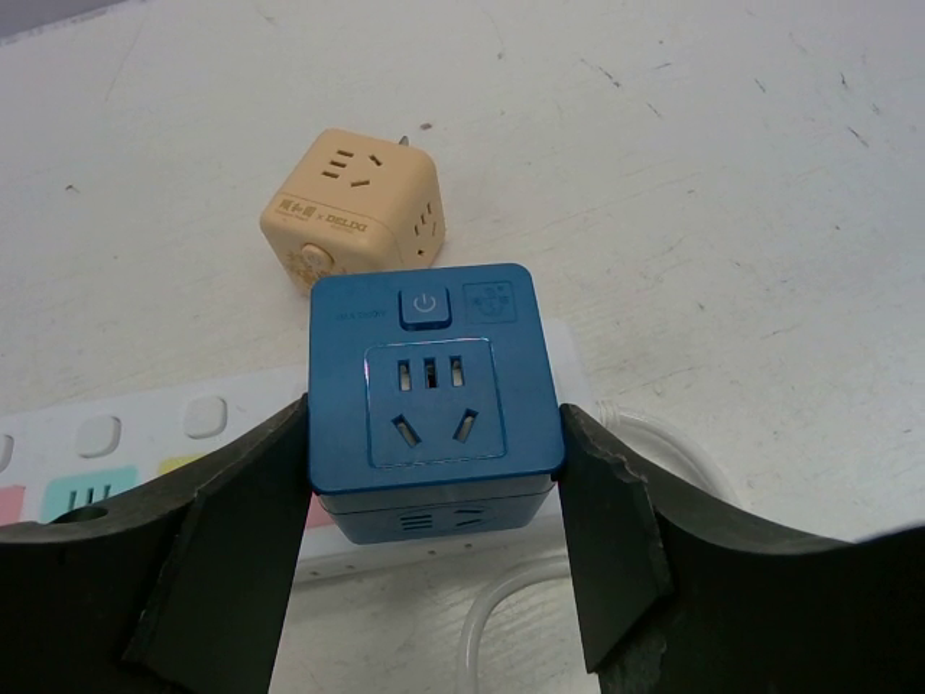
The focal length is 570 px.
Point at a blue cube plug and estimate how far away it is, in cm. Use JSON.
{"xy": [435, 430], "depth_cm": 13.0}
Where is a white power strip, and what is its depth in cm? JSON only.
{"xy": [68, 456], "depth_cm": 21.3}
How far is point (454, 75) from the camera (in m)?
0.341
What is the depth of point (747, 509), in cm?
21.1
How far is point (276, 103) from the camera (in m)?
0.340
